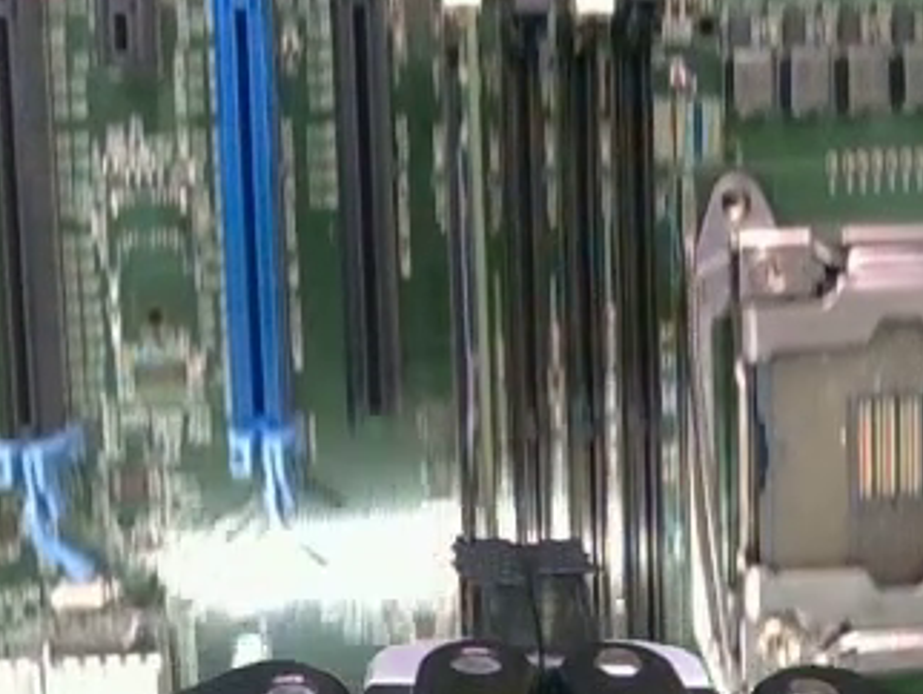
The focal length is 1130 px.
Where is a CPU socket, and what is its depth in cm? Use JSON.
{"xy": [890, 368], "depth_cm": 21.0}
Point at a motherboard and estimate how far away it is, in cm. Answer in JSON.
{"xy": [672, 96], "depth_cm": 20.9}
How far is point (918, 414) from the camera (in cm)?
21.1
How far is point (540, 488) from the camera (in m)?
0.211
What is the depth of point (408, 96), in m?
0.207
